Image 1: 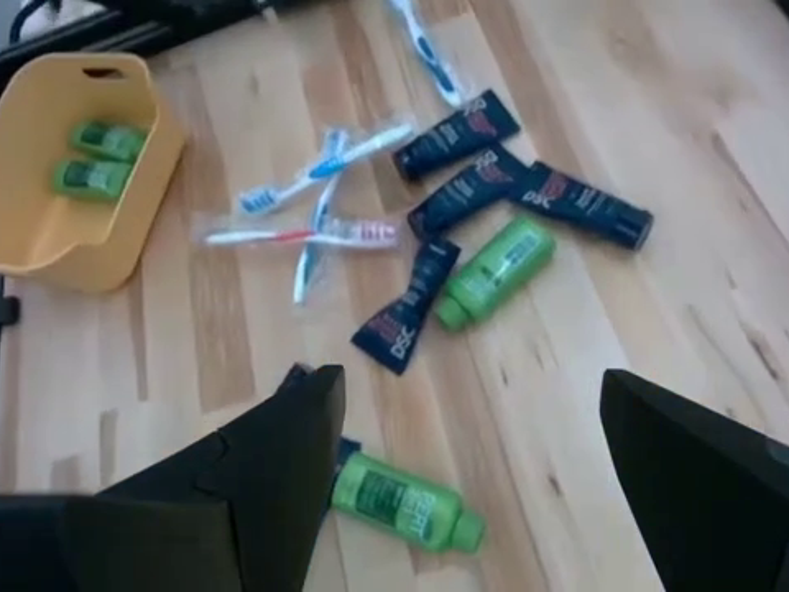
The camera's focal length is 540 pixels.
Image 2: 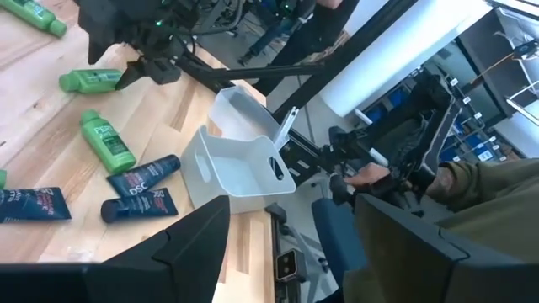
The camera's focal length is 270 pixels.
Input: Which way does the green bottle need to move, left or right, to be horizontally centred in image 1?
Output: left
